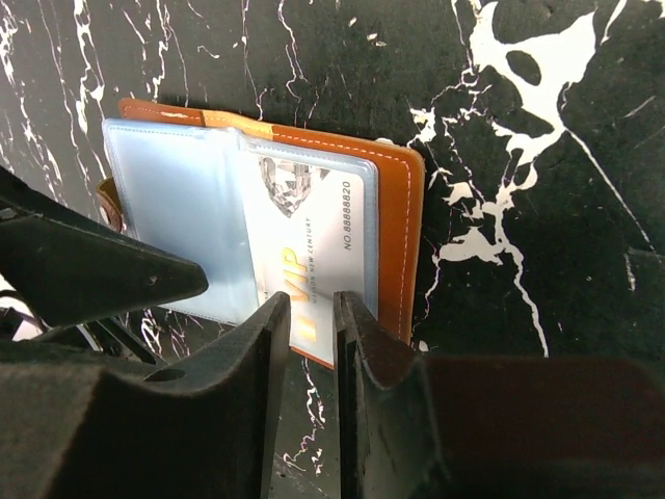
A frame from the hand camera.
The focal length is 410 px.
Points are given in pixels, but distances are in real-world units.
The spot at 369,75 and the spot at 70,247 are 5.3 in apart.
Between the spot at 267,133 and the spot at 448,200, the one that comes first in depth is the spot at 448,200.
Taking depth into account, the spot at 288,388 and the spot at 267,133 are 5.4 in apart.
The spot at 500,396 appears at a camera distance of 1.3 in.
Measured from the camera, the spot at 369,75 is 4.7 in away.
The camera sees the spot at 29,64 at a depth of 10.6 in.
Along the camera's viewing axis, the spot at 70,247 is 6.4 in out.
